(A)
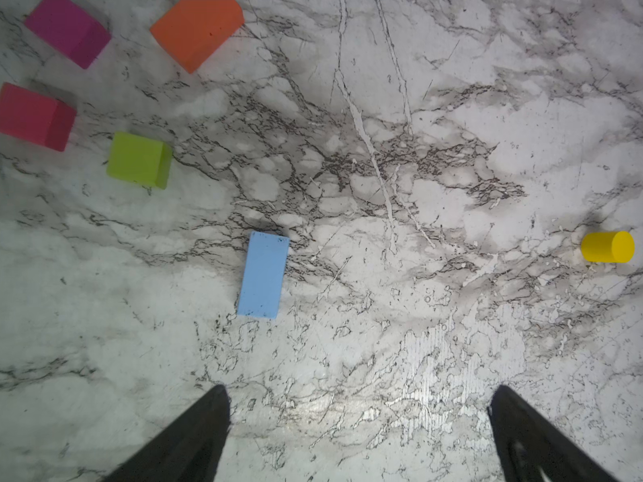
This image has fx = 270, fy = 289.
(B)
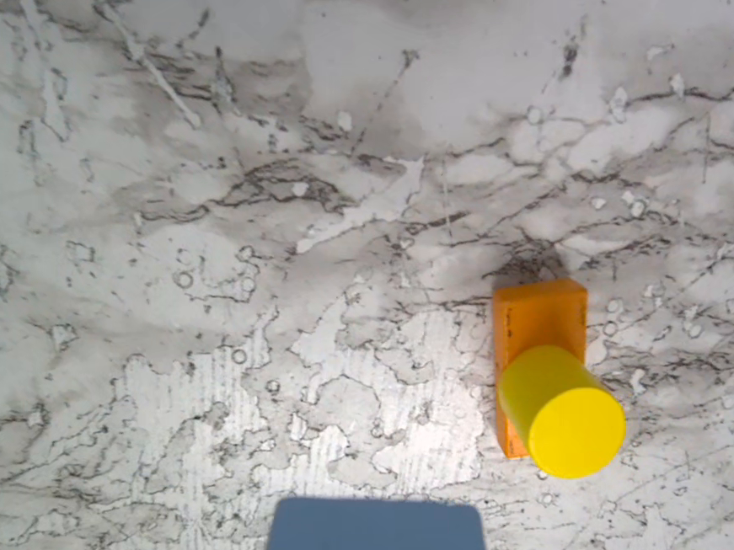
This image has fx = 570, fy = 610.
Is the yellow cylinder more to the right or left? right
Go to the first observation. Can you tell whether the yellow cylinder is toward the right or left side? right
